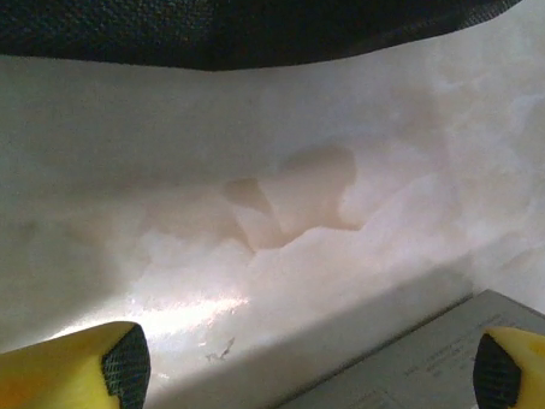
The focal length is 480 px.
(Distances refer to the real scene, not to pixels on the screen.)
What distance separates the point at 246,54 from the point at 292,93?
1.8 cm

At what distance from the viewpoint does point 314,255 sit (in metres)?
0.135

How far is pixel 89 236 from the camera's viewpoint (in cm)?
10.4

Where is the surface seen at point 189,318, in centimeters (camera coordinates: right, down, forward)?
(-2.0, 2.8, 12.1)

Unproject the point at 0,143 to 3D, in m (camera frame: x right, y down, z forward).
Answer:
(-0.051, -0.011, 0.091)

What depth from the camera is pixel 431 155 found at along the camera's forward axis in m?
0.147

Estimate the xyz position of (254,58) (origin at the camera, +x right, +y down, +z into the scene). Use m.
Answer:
(-0.004, -0.033, 0.106)

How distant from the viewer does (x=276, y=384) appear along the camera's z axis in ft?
0.461

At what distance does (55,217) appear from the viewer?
10.0 centimetres

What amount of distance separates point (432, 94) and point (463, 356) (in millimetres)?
83

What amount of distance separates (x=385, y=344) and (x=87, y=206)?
0.108 meters

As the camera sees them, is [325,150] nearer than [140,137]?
No

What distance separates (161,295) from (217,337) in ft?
0.068

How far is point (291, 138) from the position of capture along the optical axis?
0.397 feet

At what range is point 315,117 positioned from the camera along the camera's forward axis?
12.3 centimetres

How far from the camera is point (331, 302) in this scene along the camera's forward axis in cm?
14.3

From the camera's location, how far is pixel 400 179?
5.64 inches

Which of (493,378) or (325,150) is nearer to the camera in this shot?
(493,378)

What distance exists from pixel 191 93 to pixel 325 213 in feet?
0.166

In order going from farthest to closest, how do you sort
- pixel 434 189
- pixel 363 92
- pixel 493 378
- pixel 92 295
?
pixel 434 189
pixel 363 92
pixel 92 295
pixel 493 378

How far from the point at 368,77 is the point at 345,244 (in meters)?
0.049

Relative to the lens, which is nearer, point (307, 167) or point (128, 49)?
point (128, 49)

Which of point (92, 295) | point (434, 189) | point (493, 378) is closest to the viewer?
point (493, 378)
